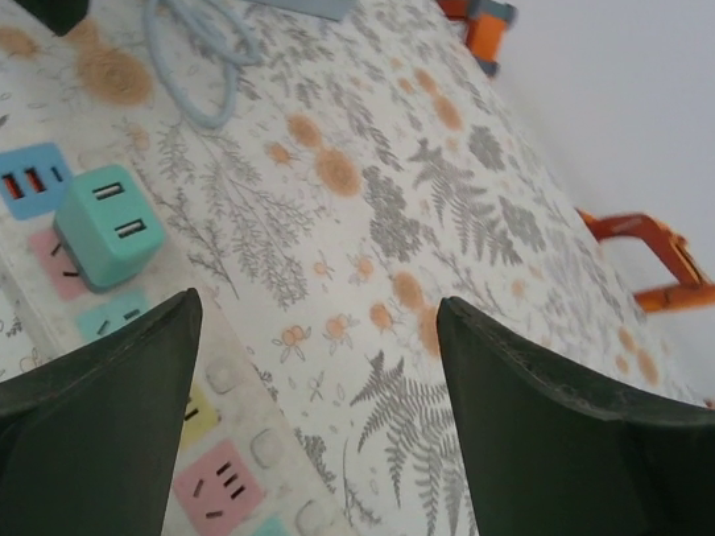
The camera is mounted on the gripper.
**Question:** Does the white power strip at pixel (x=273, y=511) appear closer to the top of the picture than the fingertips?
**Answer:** no

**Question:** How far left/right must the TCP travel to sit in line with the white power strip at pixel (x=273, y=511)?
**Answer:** left: 2.2 cm

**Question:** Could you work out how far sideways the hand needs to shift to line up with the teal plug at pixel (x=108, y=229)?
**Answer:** left: 8.4 cm

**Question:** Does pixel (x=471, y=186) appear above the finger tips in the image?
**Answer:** yes

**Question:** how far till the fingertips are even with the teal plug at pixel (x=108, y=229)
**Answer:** 5.4 cm

